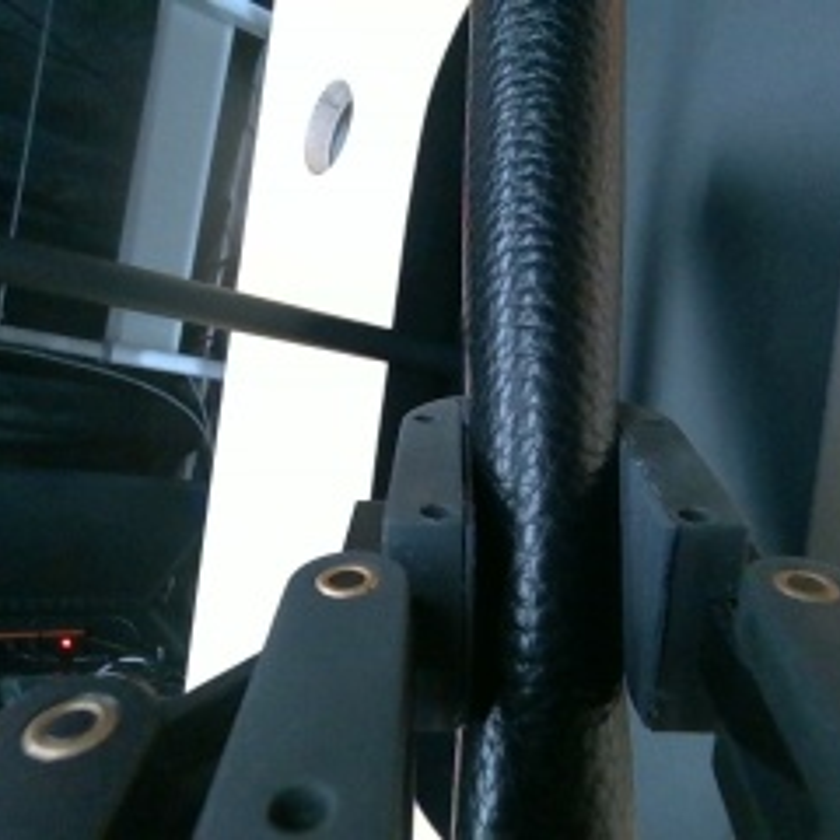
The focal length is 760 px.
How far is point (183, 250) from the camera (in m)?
1.620
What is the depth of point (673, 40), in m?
0.223
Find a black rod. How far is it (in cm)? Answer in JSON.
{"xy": [544, 771], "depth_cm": 8.5}
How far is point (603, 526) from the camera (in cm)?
9.2
